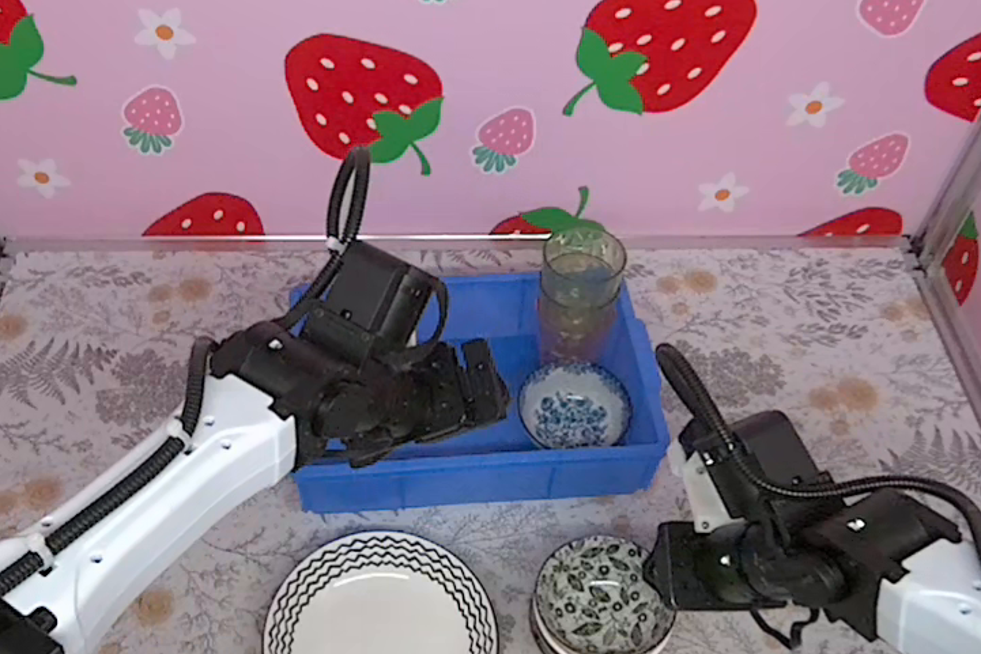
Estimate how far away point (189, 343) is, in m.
1.15
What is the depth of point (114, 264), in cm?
122.1
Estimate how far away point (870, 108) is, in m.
1.13
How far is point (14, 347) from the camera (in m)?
1.15
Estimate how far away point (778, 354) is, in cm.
113.4
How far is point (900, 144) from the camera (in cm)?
117.4
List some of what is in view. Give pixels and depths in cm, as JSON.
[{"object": "yellow transparent cup", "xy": [580, 313], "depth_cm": 100.9}, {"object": "white plate with patterned rim", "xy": [377, 643], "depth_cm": 89.0}]
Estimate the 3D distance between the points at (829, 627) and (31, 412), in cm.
84.3
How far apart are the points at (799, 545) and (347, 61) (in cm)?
71.0
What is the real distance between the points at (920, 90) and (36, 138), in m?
1.01
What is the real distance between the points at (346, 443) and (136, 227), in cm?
59.3
